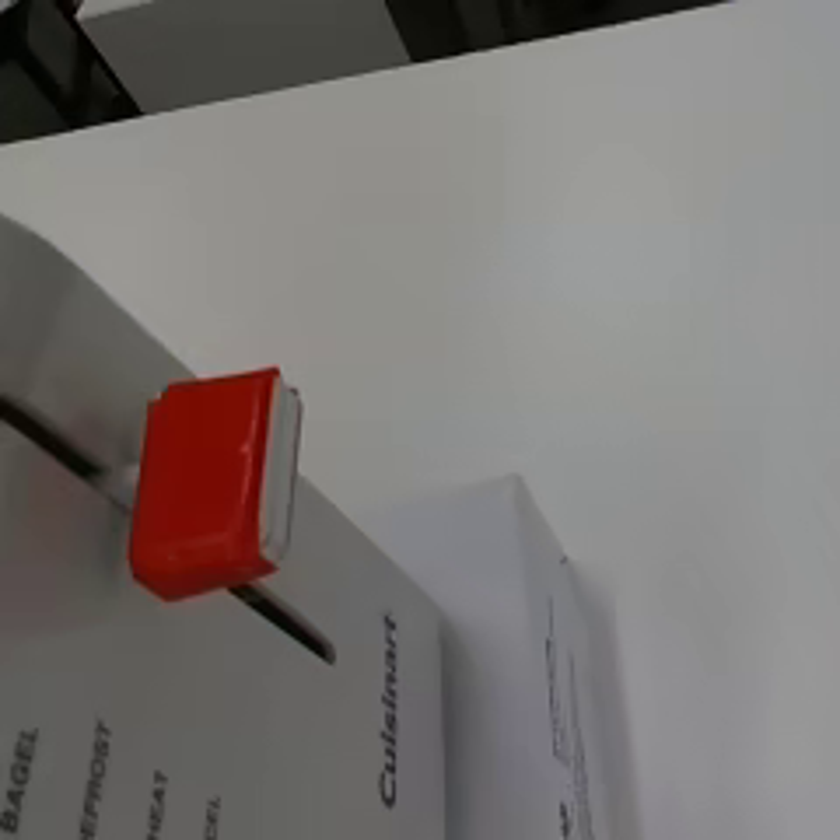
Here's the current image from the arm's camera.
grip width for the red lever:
2.1 cm
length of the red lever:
3.3 cm
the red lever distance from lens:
15.4 cm
